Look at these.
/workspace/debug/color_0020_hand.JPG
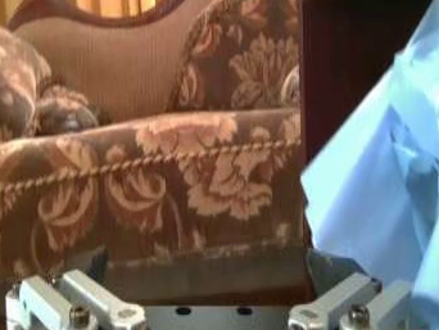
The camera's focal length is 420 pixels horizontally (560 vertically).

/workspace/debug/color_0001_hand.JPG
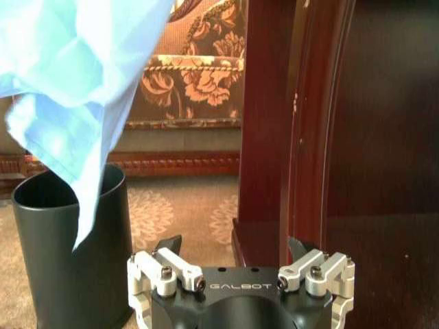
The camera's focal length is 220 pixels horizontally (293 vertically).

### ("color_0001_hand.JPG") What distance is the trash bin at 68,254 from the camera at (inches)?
17.4 in

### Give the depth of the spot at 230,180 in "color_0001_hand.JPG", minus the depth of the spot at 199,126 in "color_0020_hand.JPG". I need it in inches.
7.6 in

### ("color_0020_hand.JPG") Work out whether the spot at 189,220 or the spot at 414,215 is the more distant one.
the spot at 189,220

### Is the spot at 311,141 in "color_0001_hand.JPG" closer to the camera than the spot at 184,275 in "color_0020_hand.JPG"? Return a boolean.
true

